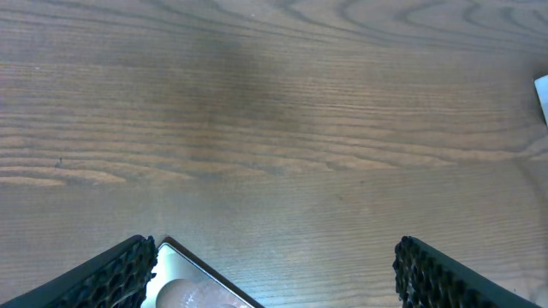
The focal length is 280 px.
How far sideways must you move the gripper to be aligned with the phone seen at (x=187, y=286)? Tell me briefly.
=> About 0.096 meters to the left, I think.
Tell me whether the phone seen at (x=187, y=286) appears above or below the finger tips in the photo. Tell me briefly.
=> The phone seen at (x=187, y=286) appears below the finger tips in the photo.
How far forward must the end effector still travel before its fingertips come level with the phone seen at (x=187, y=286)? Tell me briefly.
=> Around 0.134 meters forward.
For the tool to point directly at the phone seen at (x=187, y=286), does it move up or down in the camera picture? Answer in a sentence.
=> I'd say down.
